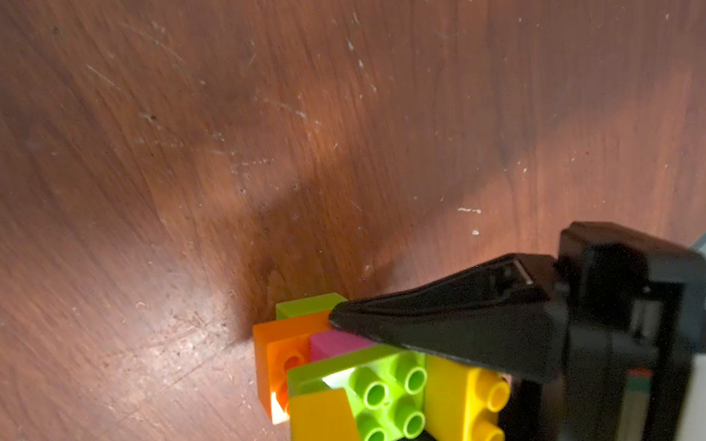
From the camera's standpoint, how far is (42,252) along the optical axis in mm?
121

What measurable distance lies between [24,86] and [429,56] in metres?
0.15

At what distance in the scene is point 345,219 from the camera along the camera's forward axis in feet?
0.57

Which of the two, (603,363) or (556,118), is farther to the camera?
(556,118)

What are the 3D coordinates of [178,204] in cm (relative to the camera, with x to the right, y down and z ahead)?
(-6.7, -0.5, 13.9)

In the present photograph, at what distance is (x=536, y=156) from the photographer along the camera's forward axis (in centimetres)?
22.7

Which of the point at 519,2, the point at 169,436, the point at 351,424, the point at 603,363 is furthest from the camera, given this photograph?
the point at 519,2

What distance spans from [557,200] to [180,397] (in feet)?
0.80

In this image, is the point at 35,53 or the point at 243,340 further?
the point at 243,340

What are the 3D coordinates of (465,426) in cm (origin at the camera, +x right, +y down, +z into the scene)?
(3.8, 6.7, 12.1)

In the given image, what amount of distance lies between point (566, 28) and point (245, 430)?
0.26m

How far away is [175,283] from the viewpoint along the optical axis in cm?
14.4

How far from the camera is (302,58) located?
0.491 feet

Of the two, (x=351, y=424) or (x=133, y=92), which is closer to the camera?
(x=351, y=424)

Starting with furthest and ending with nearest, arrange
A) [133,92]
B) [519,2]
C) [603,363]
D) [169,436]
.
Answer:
[519,2] → [169,436] → [133,92] → [603,363]

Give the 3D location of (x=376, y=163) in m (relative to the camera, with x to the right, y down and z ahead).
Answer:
(0.010, -0.024, 0.176)

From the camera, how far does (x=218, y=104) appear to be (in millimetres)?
138

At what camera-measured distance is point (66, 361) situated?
0.431ft

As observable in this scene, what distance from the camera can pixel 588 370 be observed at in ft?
0.35

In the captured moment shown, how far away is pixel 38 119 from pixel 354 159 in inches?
4.47

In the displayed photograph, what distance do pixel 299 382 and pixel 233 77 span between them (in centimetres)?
10.5

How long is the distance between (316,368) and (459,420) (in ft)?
0.17

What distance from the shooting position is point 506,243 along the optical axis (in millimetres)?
233
